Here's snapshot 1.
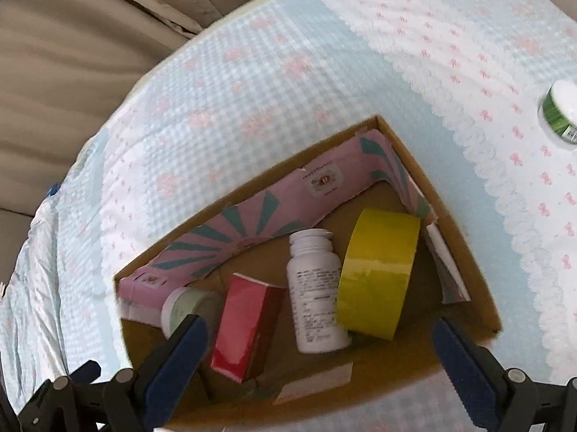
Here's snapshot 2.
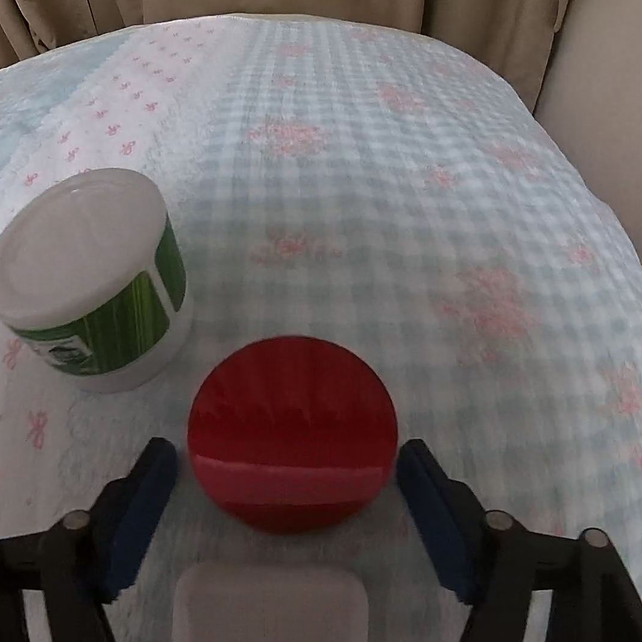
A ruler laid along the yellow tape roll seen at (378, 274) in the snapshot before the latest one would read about 3.4 in.
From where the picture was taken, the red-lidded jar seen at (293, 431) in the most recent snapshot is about 3.5 in away.
